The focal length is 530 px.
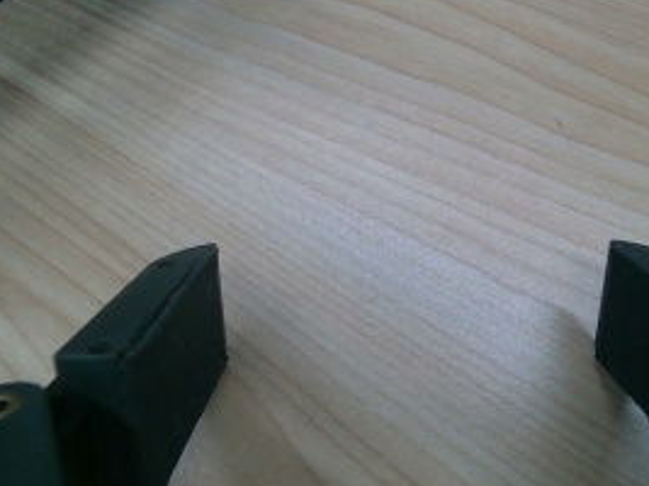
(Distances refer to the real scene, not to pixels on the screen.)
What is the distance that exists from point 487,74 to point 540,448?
10.7 cm

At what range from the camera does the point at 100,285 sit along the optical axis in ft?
0.439

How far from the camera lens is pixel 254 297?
0.423ft

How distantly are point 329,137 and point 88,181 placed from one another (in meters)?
0.067

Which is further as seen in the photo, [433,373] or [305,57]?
[305,57]

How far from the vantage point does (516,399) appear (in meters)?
0.112

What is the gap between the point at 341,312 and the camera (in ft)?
0.411

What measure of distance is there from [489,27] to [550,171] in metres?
0.058

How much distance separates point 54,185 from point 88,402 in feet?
0.334

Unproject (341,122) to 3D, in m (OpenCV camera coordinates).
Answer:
(0.005, -0.035, 0.153)

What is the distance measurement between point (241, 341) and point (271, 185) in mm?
43

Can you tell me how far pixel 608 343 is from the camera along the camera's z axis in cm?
9.0

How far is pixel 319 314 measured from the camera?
0.412 ft

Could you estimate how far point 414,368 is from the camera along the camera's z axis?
11.7 cm

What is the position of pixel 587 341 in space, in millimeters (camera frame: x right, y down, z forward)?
(60, 23, 116)

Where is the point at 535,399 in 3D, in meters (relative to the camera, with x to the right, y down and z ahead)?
(0.046, 0.034, 0.112)

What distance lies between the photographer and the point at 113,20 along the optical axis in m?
0.182

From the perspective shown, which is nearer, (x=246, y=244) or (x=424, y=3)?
(x=246, y=244)

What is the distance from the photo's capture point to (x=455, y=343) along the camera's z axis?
0.391ft

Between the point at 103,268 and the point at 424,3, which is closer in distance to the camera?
the point at 103,268

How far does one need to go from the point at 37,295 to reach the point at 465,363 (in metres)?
0.103
